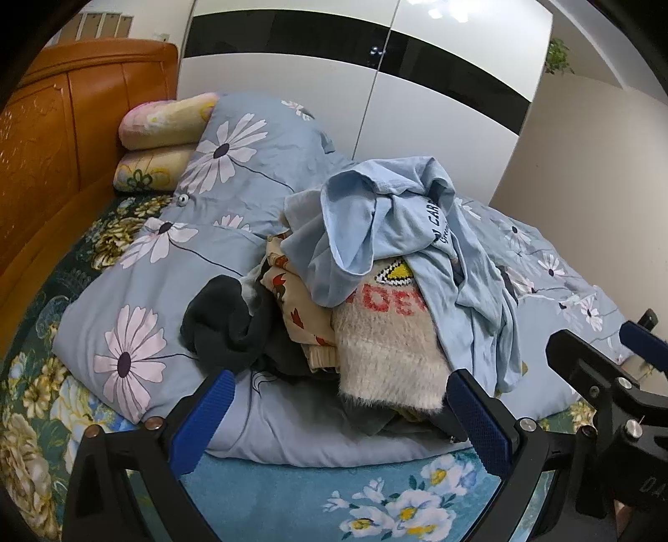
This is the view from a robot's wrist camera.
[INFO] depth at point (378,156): 1.32 m
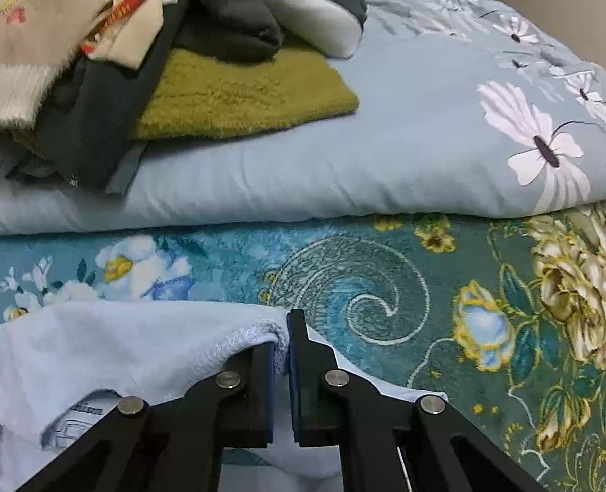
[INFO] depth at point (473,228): 0.29 m
